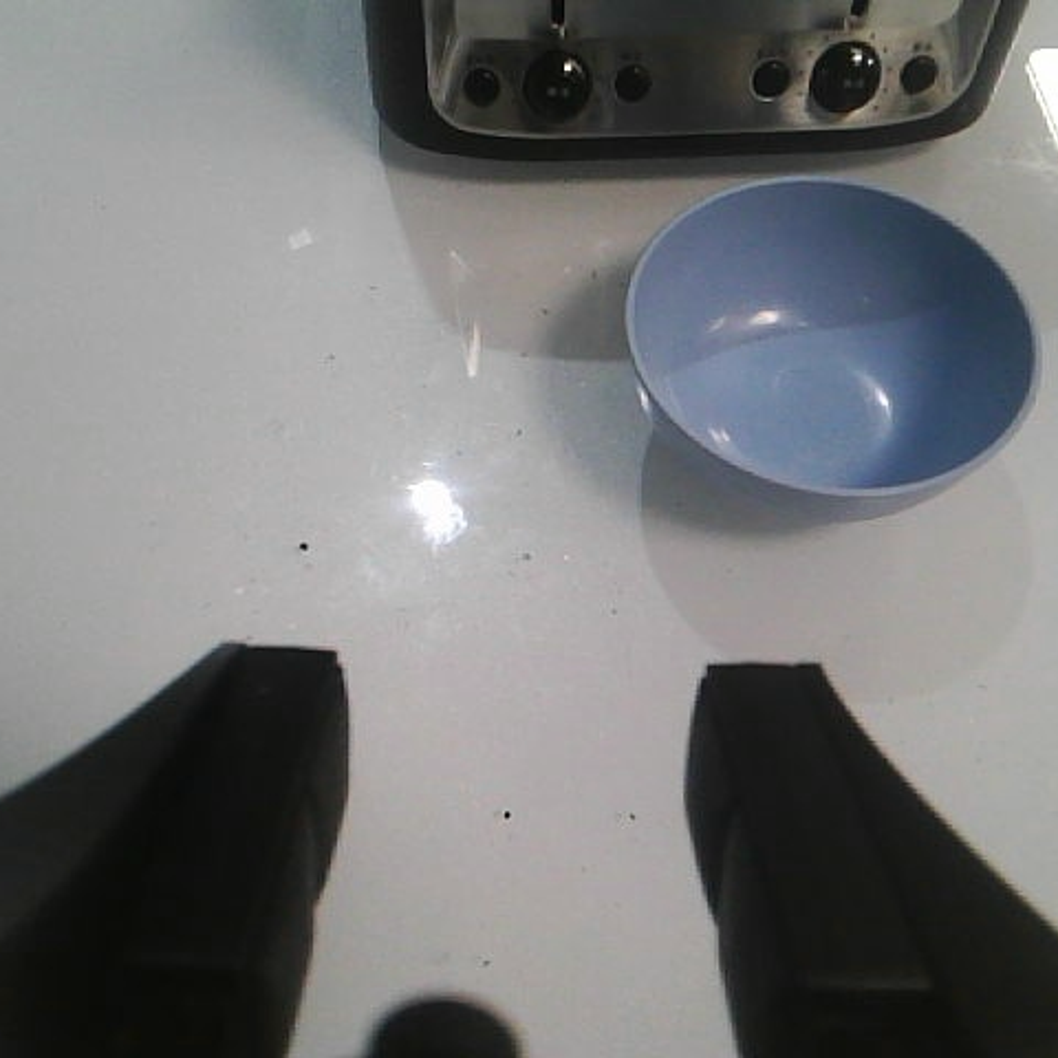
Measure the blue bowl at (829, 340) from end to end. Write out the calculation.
True span ≈ 13.3 cm
Opposite edges: (646, 252), (1010, 434)
Apparent span = √((1010 - 646)² + (434 - 252)²) = 407 px
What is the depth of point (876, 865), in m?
0.083
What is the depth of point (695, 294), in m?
0.405
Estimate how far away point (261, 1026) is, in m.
0.080
